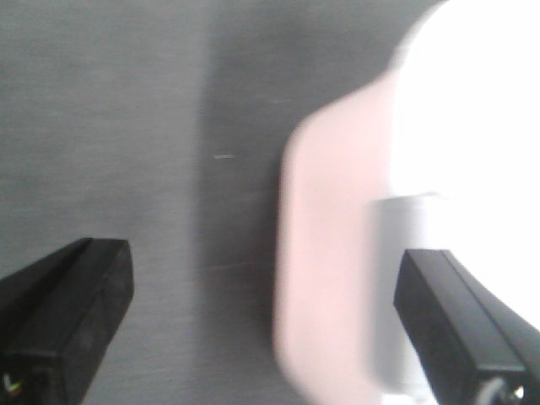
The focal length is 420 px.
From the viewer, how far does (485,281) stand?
27.3cm

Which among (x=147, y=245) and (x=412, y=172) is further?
(x=147, y=245)

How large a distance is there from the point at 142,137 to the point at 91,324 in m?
0.19

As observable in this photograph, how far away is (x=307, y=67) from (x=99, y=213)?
0.18 m

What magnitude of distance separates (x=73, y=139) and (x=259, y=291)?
0.508 ft

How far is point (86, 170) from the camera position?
10.00 inches

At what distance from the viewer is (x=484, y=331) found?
0.264 feet

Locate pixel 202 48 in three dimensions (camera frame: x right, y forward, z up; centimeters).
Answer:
(-3.9, 28.5, 9.2)

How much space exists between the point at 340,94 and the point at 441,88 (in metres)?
0.09

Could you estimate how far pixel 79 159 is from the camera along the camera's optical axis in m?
0.25

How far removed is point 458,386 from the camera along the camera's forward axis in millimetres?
79

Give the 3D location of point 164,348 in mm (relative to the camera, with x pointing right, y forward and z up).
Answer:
(-60, 265, -105)

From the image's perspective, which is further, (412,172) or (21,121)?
(21,121)

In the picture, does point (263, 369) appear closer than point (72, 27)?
No

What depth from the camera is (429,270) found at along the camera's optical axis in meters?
0.10

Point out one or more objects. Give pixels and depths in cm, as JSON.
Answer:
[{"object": "grey tabletop", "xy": [126, 126], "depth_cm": 26.0}]

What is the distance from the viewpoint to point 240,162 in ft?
0.93

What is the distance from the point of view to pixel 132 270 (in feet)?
0.39
